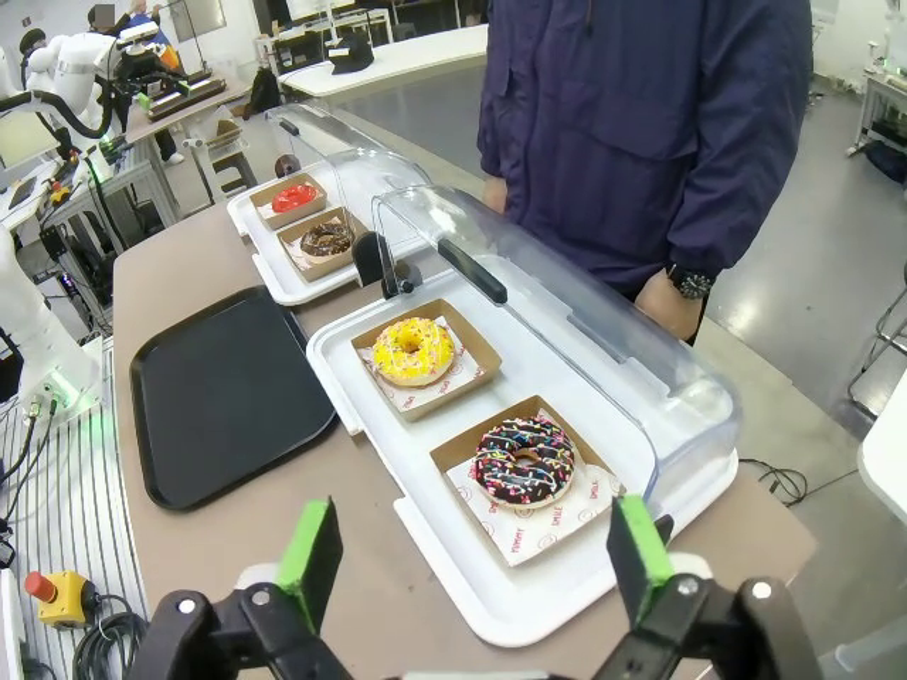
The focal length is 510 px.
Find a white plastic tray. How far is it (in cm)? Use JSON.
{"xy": [517, 605], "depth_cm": 39.1}
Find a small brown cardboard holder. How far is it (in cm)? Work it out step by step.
Location: (476, 354)
Edge pixels: (376, 383), (476, 331)
Span in pixels = sqrt((476 - 376)**2 + (383 - 331)**2) = 113 px
Actual span ~ 13.2 cm
Depth = focal length * actual span / span in pixels = 510 * 13.2 / 113 = 59.6 cm
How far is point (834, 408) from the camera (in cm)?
139.5
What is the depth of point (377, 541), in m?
0.46
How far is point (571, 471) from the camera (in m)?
0.44
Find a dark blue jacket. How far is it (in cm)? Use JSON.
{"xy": [641, 121], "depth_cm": 52.6}
